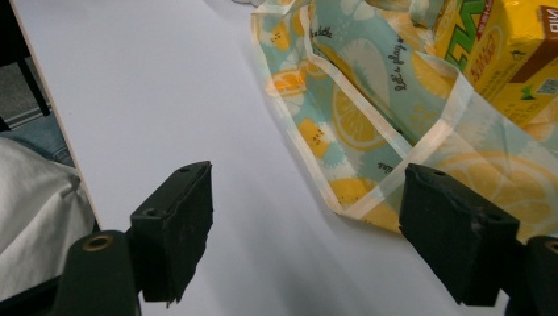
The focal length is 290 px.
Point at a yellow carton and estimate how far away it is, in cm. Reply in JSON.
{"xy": [495, 34], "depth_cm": 14.3}
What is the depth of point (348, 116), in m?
0.167
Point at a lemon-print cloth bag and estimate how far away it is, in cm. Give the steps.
Pixel: (382, 109)
Edge pixels: (326, 203), (455, 69)
Size in the image = sqrt((455 - 326)**2 + (203 - 69)**2) = 186 px
Actual size ~ 8.7 cm
Distance from the camera = focal length * actual size / size in the image = 290 * 8.7 / 186 = 13.6 cm
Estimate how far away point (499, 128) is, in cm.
11.2
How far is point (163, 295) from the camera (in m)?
0.068
